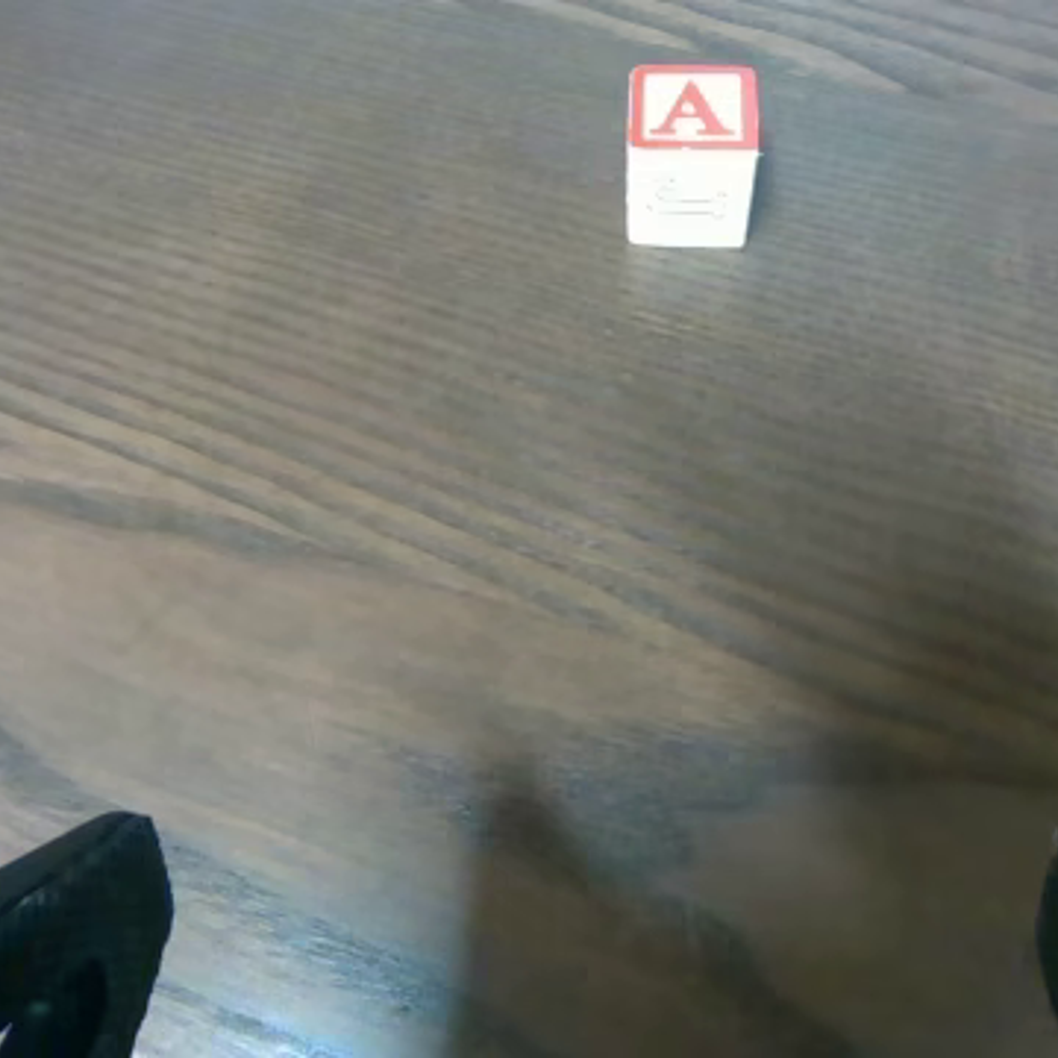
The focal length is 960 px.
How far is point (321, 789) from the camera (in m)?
0.182
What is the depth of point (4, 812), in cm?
18.1
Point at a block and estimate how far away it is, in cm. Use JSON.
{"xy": [689, 101], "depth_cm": 22.2}
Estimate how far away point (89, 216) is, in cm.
25.2
